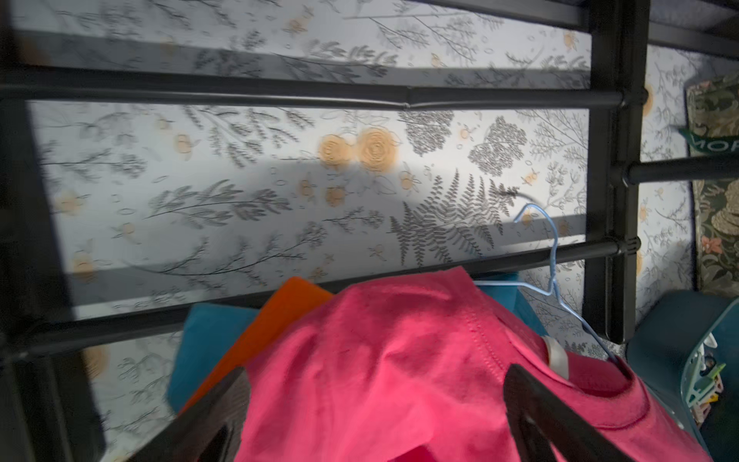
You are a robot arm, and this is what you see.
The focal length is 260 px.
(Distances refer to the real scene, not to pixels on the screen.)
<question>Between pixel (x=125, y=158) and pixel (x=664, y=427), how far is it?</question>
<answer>0.468 m</answer>
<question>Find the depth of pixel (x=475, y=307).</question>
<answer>0.174 m</answer>
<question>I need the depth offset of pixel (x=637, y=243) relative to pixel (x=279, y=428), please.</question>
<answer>0.166 m</answer>
